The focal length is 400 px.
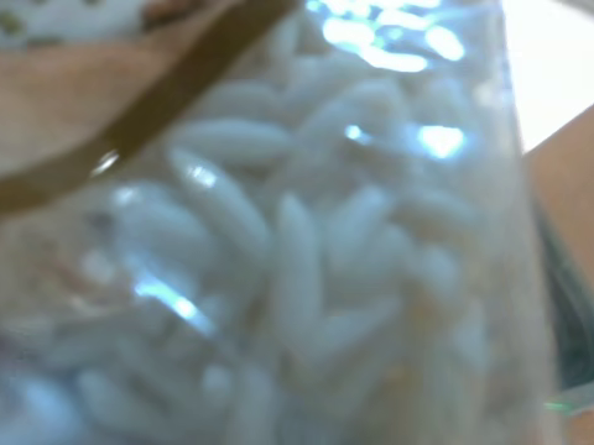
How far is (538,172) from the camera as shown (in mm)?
774

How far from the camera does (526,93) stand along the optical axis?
0.628 metres

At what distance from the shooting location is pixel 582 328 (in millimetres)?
343

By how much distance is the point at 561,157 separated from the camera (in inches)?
29.20

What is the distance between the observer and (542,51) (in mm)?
553

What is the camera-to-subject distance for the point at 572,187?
0.728m

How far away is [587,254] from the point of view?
2.338ft
